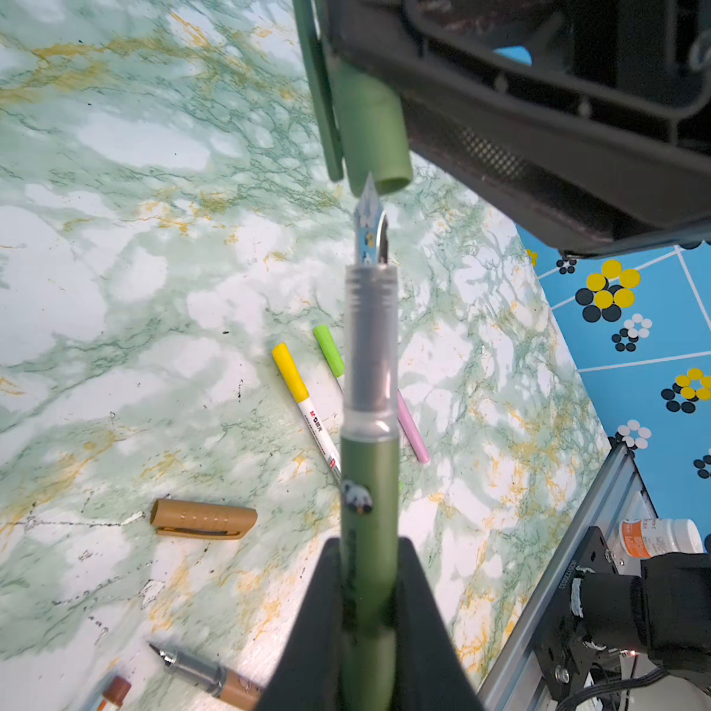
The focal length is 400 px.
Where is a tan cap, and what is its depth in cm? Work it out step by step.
Location: (189, 519)
Opposite edges: (150, 515), (253, 525)
Size in pixels = sqrt((253 - 150)^2 + (525 - 515)^2) = 103 px
Real size: about 5.6 cm
Depth = focal length * real size / size in pixels = 400 * 5.6 / 103 = 21.7 cm
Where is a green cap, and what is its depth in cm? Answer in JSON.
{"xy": [323, 336], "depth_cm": 32.0}
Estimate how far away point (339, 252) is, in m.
0.374
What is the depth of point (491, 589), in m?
0.362
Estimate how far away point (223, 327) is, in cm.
27.5
